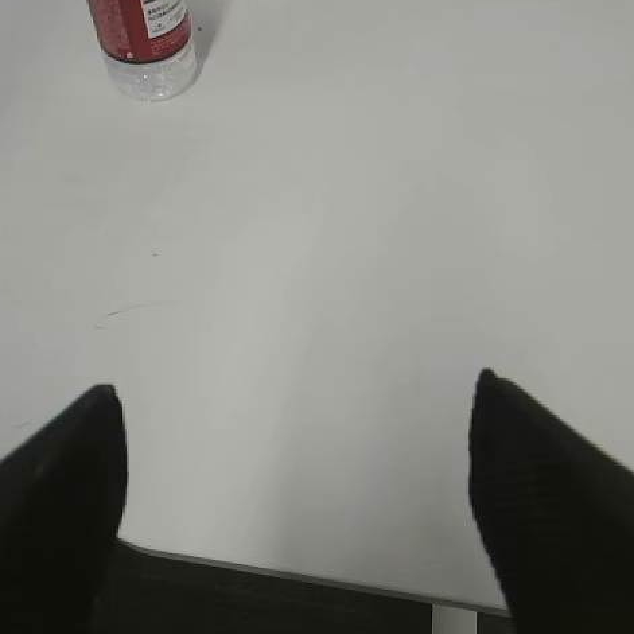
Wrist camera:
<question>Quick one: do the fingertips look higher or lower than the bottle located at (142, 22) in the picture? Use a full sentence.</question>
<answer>The fingertips are lower in the picture.</answer>
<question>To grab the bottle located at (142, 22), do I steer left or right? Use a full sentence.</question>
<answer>Relative to my fingers, the bottle located at (142, 22) is on my left.</answer>
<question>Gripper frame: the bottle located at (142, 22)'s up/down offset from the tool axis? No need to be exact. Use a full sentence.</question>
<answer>In the gripper frame, the vertical correction needed to align with the bottle located at (142, 22) is 52 millimetres up.</answer>
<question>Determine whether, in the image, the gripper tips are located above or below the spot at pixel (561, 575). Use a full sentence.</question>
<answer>In the image, the gripper tips are above the spot at pixel (561, 575).</answer>
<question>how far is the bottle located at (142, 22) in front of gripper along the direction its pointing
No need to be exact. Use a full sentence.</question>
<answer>The gripper's remaining advance to be level with the bottle located at (142, 22) is 354 millimetres.</answer>
